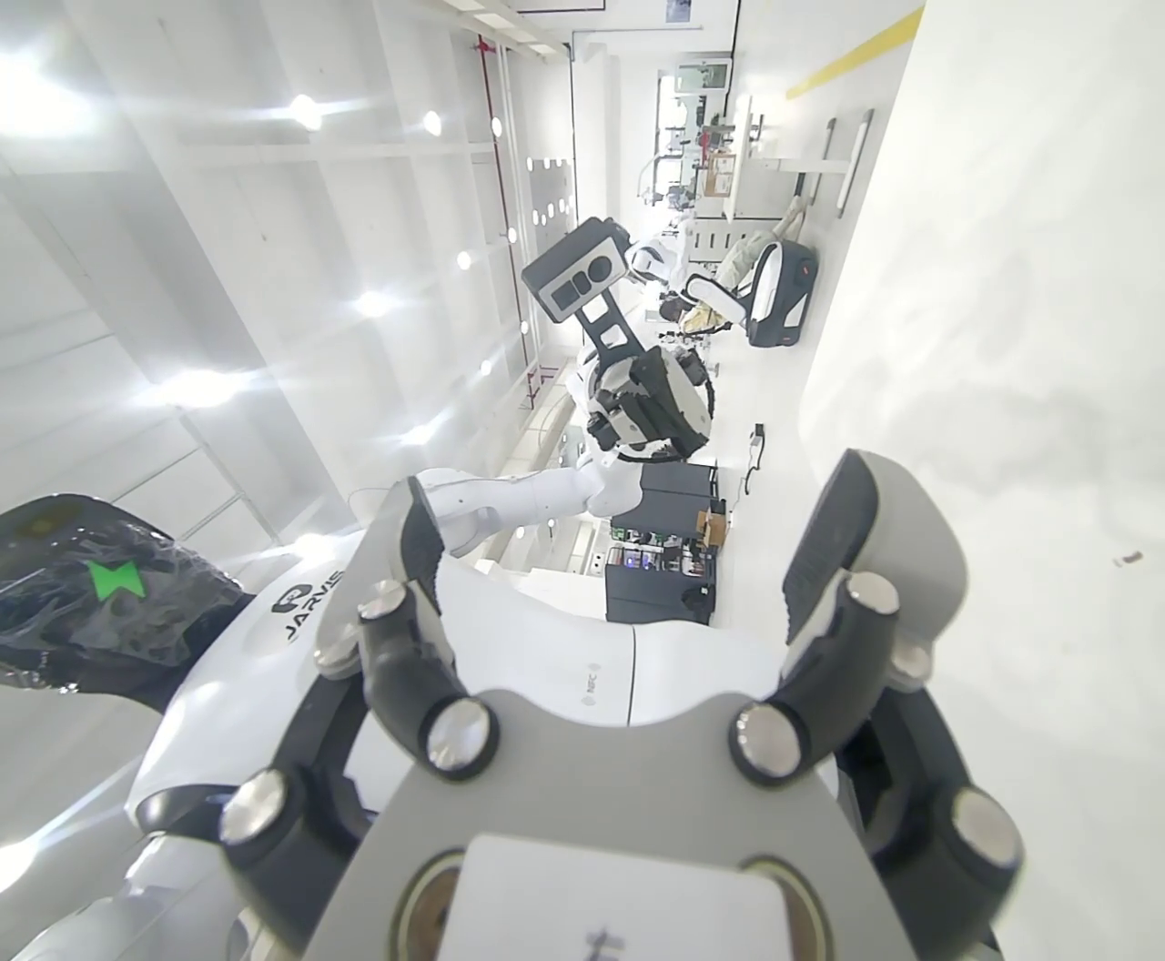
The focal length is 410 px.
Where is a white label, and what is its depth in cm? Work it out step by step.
Position in the image: (528, 899)
Edges: (454, 897), (782, 897)
Span in pixels = 782 - 454 = 328 px
Actual span: about 3.7 cm
Depth = focal length * actual span / span in pixels = 410 * 3.7 / 328 = 4.6 cm
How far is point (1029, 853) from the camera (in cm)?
20.3
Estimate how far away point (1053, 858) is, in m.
0.191
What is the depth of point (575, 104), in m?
6.424
